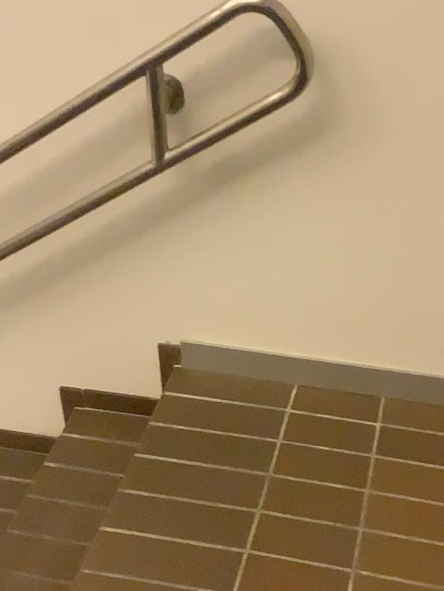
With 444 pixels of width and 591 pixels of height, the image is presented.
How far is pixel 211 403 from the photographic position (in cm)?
215

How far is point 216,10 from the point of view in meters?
1.74

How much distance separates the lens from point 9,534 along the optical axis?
2160 millimetres

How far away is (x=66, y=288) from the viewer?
2222mm

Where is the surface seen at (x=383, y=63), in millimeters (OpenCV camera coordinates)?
(296, -424, 1712)

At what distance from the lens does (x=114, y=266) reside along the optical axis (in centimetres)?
215

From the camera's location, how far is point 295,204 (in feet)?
6.33

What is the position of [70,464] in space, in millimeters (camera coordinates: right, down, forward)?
(-369, 413, 2281)

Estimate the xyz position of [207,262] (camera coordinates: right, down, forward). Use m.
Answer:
(-0.03, -0.07, 2.07)

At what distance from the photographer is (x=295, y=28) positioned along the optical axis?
172 centimetres

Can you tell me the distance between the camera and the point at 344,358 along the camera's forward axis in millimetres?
2124

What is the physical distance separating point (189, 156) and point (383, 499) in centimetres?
80

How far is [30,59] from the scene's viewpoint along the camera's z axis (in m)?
1.90

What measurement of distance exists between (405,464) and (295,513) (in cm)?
28
